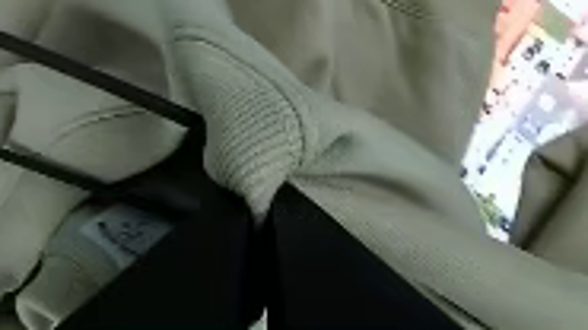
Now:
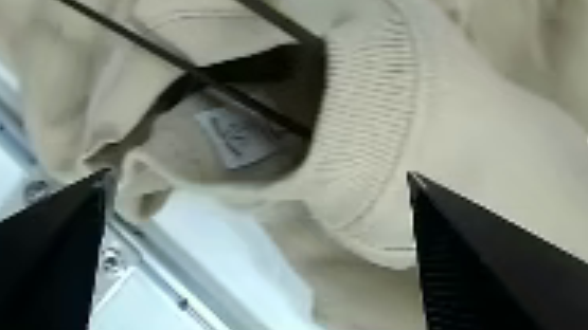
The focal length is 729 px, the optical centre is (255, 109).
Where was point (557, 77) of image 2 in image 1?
[425, 103]
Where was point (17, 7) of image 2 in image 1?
out of view
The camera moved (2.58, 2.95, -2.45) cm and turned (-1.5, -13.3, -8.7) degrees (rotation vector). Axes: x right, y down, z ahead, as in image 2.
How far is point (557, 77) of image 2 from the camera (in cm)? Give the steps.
Match in image 1: (425, 103)
Lens distortion: small
Corrected for the turn = (425, 103) rotated by (1.5, 13.3, 8.7) degrees = (617, 124)
Parallax in x = 617 − 557 = 60 px
Pixels from centre = 617 − 255 = 362 px
Depth = (focal length × move right − pixels from centre × move ahead) ÷ parallax = (729 × 2.58 − 362 × (-2.45)) ÷ 60 = (1880.82 − (-886.9)) ÷ 60 = 2767.72 ÷ 60 = 46.1 cm
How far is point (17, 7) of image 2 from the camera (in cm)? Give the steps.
Match in image 1: out of view, so can't triangulate
Depth ≈ 51.6 cm
